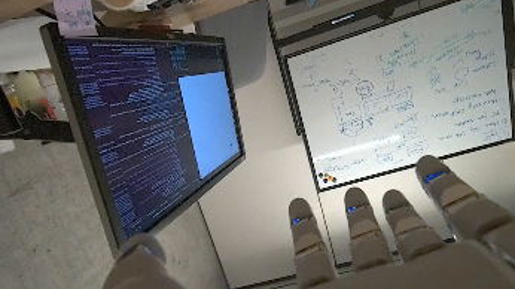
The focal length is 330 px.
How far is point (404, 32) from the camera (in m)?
1.785
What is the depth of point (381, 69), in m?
1.851
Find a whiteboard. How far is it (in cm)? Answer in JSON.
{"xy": [402, 93], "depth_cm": 187.9}
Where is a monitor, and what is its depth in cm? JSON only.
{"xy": [145, 85], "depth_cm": 68.7}
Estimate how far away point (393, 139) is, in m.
1.965
